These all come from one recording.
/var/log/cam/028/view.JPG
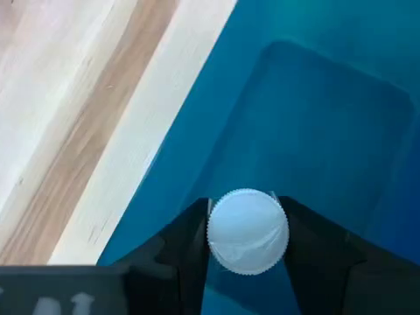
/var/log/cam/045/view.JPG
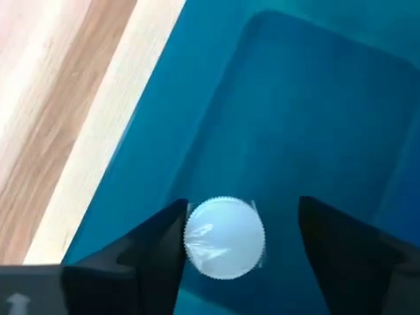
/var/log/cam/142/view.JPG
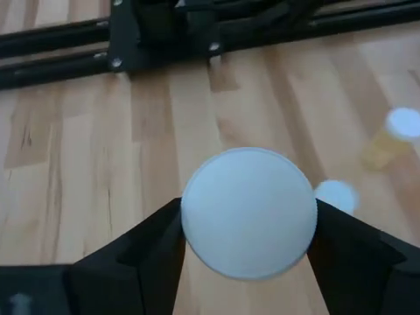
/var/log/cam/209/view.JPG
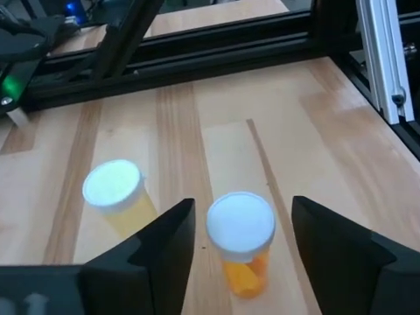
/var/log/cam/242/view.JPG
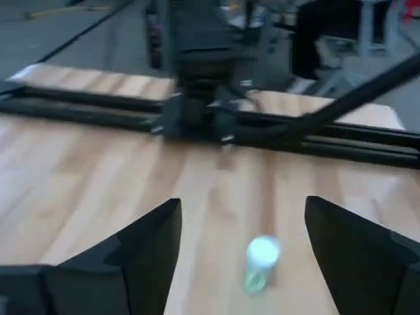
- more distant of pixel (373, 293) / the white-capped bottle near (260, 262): white-capped bottle near (260, 262)
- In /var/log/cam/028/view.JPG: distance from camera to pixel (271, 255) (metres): 0.086
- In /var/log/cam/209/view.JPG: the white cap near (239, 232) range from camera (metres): 0.105
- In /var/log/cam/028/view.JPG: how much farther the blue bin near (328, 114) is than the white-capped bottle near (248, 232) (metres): 0.095
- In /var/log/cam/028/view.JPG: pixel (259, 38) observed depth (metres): 0.173
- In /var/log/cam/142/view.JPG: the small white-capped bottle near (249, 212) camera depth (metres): 0.092
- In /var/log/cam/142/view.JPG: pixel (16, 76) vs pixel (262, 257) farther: pixel (16, 76)
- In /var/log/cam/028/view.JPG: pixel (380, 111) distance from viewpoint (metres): 0.180
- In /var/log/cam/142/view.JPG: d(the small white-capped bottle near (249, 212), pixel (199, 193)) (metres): 0.018
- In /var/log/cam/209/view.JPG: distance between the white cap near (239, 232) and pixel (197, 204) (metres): 0.085
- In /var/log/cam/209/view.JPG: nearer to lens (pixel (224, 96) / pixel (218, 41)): pixel (224, 96)
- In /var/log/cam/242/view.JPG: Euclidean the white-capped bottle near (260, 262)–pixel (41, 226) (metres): 0.248
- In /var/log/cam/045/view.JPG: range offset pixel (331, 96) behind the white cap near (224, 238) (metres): 0.069
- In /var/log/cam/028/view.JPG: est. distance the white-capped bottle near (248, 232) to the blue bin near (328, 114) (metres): 0.126
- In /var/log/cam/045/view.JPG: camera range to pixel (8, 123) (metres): 0.171
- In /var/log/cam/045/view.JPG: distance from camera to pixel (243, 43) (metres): 0.163
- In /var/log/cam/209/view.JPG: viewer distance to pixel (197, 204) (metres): 0.188
